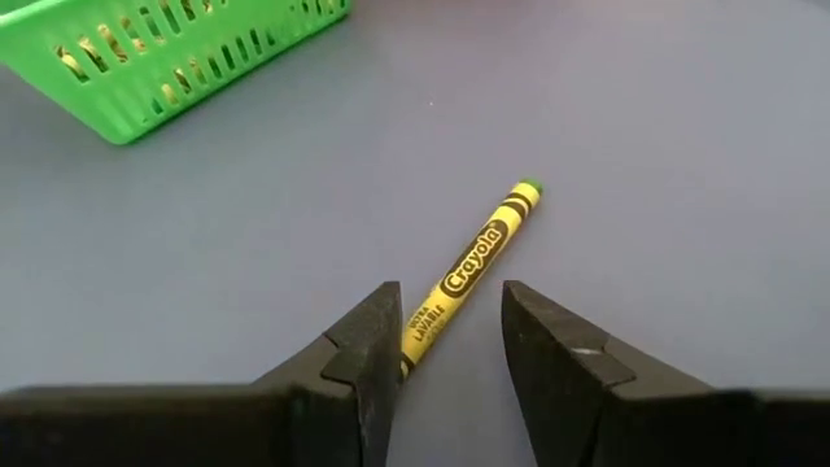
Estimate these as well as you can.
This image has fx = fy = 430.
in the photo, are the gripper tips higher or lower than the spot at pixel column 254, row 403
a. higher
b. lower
a
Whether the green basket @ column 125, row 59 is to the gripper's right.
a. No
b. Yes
a
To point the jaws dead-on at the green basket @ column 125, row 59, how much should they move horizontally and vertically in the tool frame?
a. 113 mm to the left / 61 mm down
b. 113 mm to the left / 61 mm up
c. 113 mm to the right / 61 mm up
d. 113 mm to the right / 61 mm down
b
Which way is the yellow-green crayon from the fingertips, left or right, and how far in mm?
3 mm to the left
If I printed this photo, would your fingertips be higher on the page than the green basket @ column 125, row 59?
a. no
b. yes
a
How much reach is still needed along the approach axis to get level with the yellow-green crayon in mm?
7 mm
